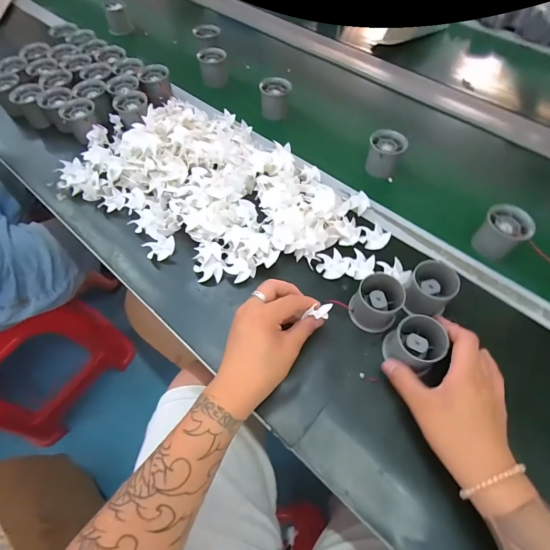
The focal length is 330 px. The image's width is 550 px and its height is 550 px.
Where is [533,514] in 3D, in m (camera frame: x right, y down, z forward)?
(0.198, 0.183, 0.255)

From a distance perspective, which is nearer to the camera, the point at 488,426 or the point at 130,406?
the point at 488,426

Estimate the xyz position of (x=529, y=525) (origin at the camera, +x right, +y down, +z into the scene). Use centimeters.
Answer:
(19.3, 19.0, 25.3)

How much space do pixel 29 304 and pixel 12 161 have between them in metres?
0.408

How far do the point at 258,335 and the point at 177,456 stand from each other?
0.127m

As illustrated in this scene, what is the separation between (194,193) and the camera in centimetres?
47.5

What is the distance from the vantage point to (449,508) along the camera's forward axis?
0.302 metres

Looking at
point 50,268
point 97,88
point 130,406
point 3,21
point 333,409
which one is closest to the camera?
point 333,409

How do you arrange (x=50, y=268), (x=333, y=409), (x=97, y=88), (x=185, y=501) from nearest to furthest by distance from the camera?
(x=185, y=501) < (x=333, y=409) < (x=97, y=88) < (x=50, y=268)

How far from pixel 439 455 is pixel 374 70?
0.743 metres

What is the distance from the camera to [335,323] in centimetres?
41.4

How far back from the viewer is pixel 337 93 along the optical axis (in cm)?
74.7

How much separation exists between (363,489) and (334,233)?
0.954ft

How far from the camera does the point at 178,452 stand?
297 mm

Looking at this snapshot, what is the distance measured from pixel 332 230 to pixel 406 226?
0.401 feet

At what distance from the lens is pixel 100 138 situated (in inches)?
21.43

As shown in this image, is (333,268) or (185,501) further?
(333,268)

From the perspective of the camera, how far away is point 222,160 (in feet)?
1.633

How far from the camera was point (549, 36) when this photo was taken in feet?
2.468

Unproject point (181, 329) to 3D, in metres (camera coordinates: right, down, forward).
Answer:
(-0.213, 0.124, 0.759)

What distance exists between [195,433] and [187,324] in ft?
1.564

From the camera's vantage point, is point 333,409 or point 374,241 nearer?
point 333,409

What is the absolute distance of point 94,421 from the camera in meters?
1.081
